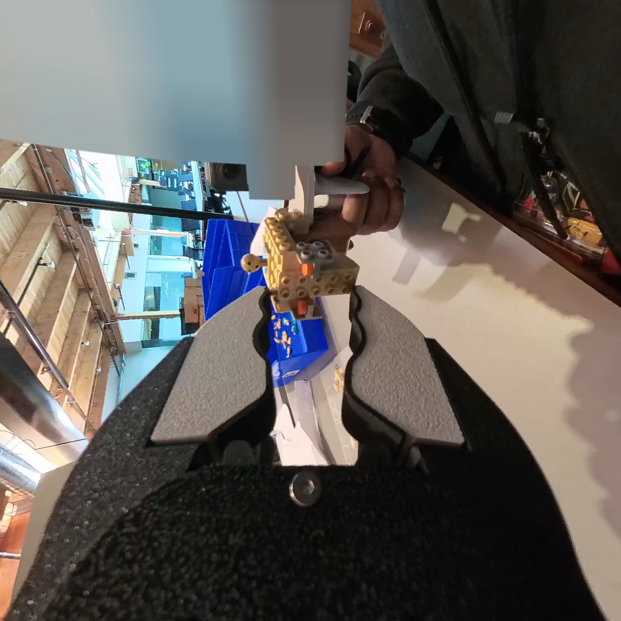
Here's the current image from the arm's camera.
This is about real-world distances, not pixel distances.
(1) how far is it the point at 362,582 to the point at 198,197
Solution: 461.4 centimetres
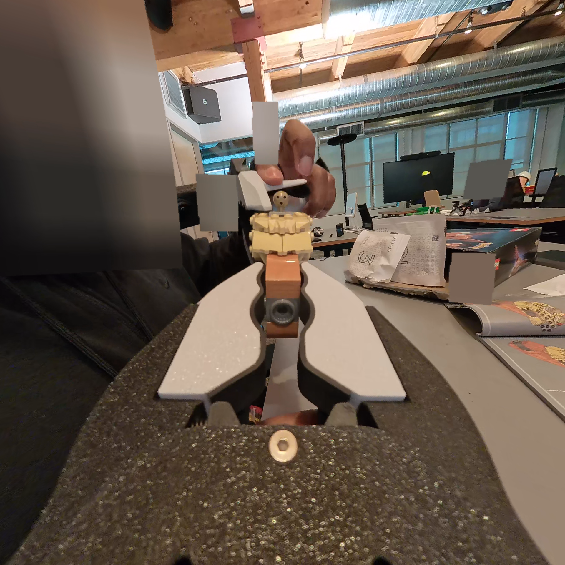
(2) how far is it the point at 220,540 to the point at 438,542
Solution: 3.5 centimetres
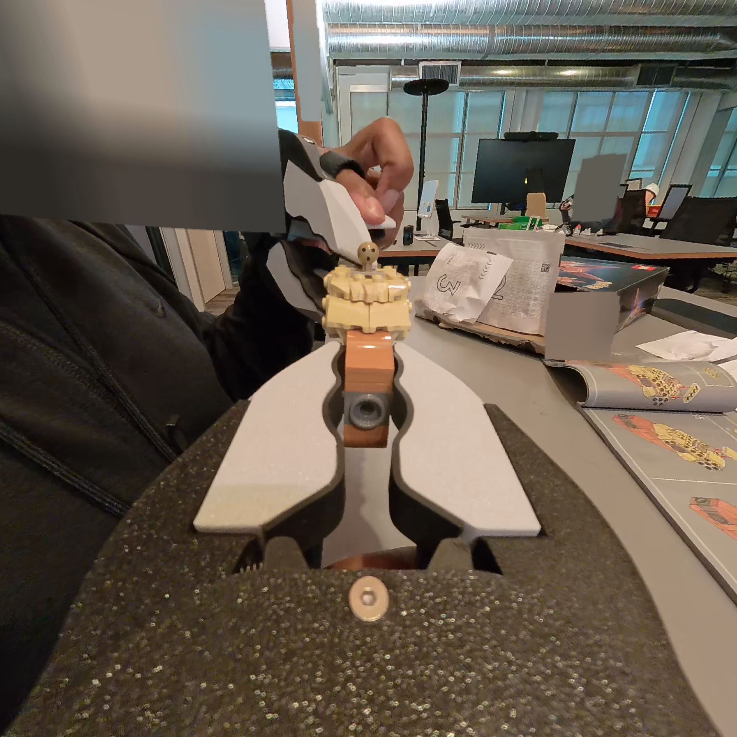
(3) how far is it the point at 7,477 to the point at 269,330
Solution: 21.8 centimetres
